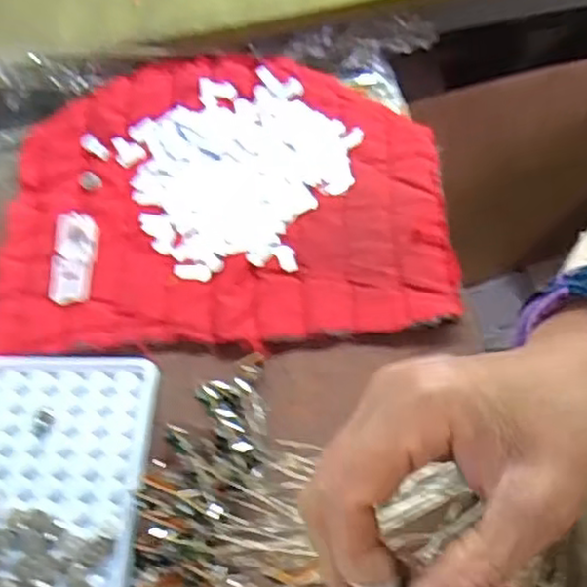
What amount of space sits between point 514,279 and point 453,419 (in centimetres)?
92.4

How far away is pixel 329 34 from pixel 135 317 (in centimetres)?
24.6

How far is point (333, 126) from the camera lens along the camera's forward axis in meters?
0.48

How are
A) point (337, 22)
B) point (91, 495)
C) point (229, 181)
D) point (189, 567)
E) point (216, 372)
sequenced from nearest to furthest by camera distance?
point (189, 567) → point (91, 495) → point (216, 372) → point (229, 181) → point (337, 22)

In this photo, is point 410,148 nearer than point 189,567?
No

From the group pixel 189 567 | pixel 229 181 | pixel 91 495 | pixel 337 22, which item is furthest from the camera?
pixel 337 22

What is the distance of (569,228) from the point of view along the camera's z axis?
1.11 metres

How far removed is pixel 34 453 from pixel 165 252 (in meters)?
0.14

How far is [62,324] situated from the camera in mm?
414

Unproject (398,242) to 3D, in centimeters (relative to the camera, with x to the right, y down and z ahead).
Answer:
(6.2, -3.0, 42.6)

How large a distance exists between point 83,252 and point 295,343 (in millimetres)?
142

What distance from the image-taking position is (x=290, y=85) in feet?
1.61

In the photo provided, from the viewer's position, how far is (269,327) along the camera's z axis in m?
0.40

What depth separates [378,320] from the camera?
1.309 ft

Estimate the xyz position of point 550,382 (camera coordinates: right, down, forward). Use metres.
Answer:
(0.085, 0.030, 0.236)

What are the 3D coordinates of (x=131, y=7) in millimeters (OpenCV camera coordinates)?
(-110, -194, 508)

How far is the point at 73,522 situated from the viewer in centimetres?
34.8

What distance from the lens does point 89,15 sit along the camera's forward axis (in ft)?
1.66

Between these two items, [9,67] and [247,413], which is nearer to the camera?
[247,413]

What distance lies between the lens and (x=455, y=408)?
0.697 feet

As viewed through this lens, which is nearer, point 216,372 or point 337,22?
point 216,372

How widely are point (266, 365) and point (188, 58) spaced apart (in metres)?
0.23

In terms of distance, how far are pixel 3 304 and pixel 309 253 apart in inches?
7.16
